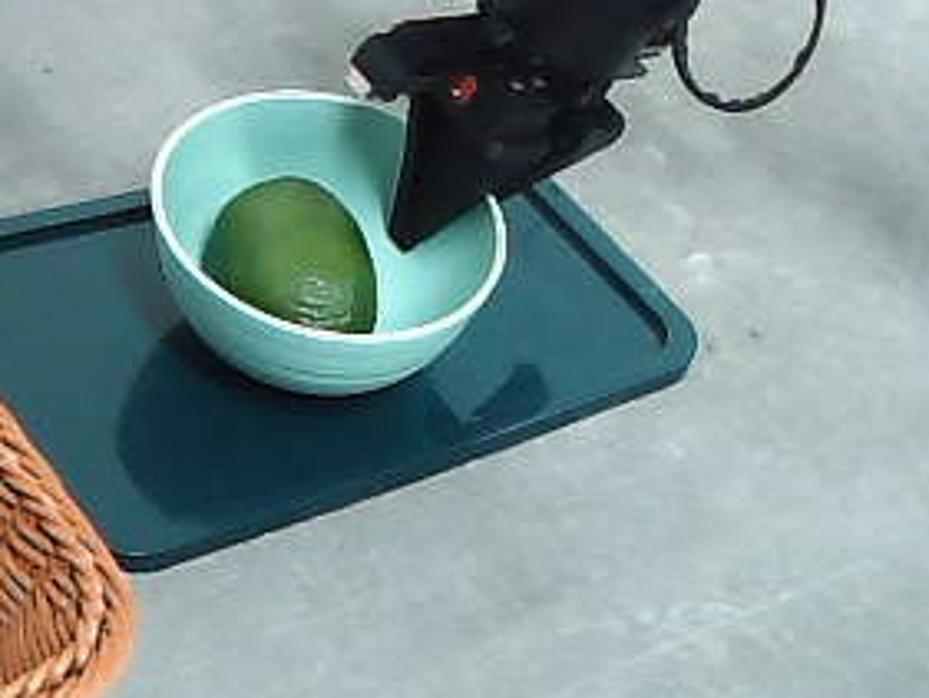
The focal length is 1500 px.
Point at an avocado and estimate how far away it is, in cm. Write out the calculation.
Position in the image: (285, 253)
Opposite edges: (219, 219), (376, 281)
Span in pixels = sqrt((376 - 219)^2 + (281 - 219)^2) = 169 px
Real span: about 5.8 cm
Depth = focal length * real span / span in pixels = 1500 * 5.8 / 169 = 51.5 cm
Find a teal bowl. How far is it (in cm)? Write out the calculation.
Position in the image: (342, 143)
Opposite edges: (182, 122), (438, 352)
Span in pixels = sqrt((438 - 182)^2 + (352 - 122)^2) = 344 px
Real span: about 11.8 cm
Depth = focal length * real span / span in pixels = 1500 * 11.8 / 344 = 51.5 cm
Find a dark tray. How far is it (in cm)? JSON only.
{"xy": [190, 458], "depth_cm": 49.2}
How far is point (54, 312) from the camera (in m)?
0.525
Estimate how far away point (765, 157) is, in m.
0.684
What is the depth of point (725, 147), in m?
0.684
